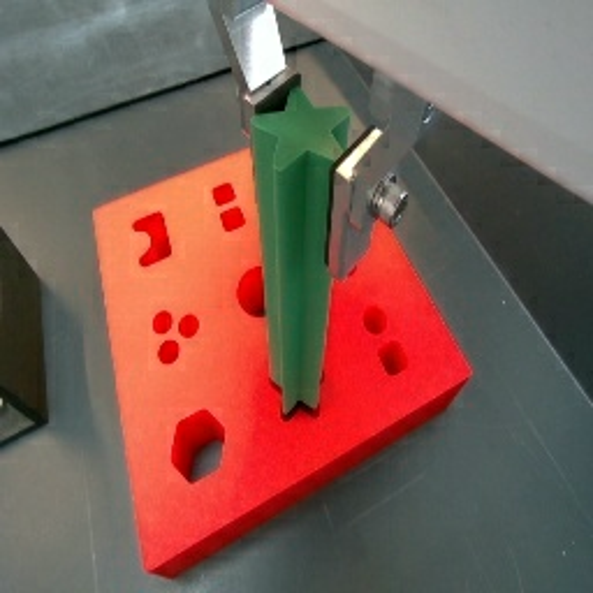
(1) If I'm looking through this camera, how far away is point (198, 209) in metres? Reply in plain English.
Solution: Roughly 0.315 m.
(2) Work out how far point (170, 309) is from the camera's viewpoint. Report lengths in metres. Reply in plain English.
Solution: Depth: 0.273 m.
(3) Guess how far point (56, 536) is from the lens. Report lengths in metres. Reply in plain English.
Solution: Roughly 0.254 m.
